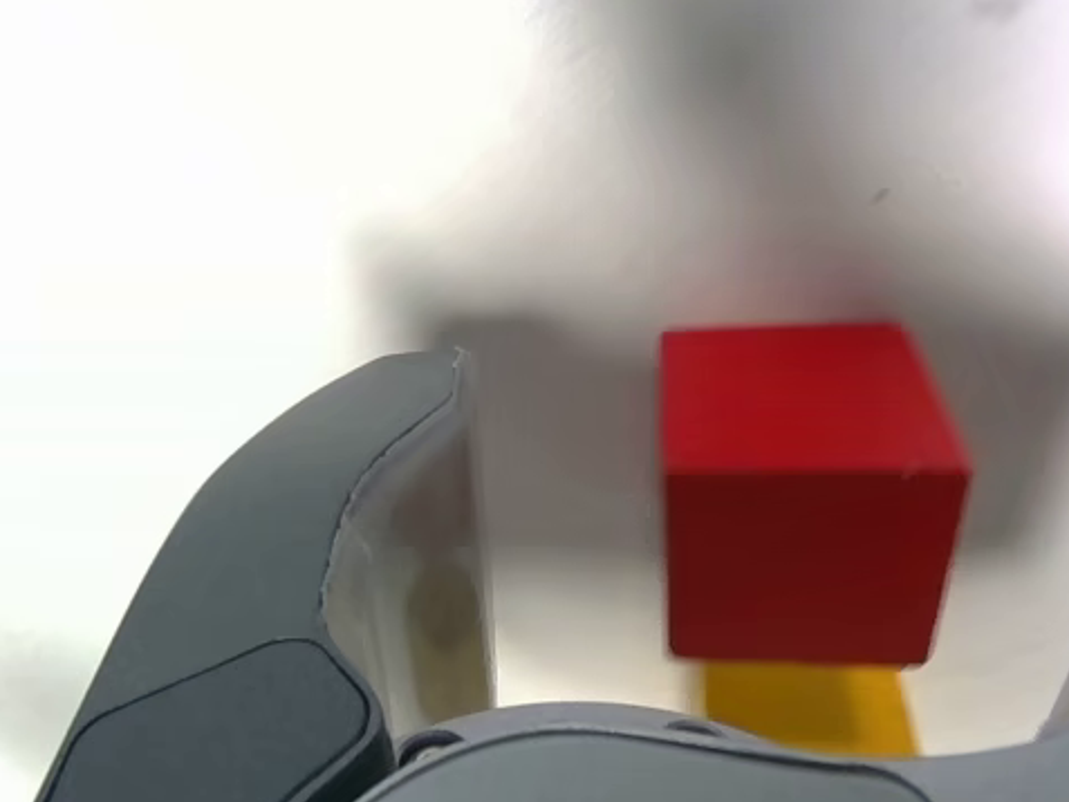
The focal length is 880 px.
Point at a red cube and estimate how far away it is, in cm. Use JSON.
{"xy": [807, 491], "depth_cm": 11.6}
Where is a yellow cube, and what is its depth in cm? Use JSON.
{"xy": [807, 704], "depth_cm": 17.4}
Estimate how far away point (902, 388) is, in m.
0.126
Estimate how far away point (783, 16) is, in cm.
12.0
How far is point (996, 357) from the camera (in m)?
0.144
